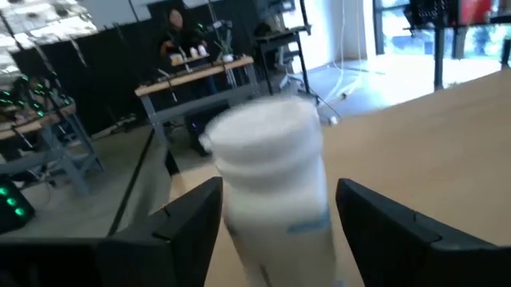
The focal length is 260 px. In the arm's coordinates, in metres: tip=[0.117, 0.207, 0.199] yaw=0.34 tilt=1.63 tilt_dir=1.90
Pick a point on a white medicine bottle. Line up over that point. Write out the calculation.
White medicine bottle: pixel (271, 183)
Spot straight below the gripper: (281, 190)
Offset right in the picture ≈ -0.002 m
Offset up in the picture ≈ -0.021 m, after correcting for the viewing angle (in raw pixels, the point is above the landing spot)
Picture right, in the arm's axes = (cos(yaw), sin(yaw)) = (cos(0.34), sin(0.34)) = (0.943, 0.333)
Picture up, in the arm's axes = (-sin(yaw), cos(yaw)) = (-0.333, 0.943)
Move = offset right × picture right + offset up × picture up = -0.002 × (0.943, 0.333) + (-0.021) × (-0.333, 0.943) = (0.005, -0.020) m
New position = tip + move = (0.117, 0.207) + (0.005, -0.020) = (0.122, 0.187) m
Distance to move = √(0.005² + (-0.020)²) = 0.021 m
Lined up before moving (within 0.02 m)? 0.021 ≥ 0.02, so no
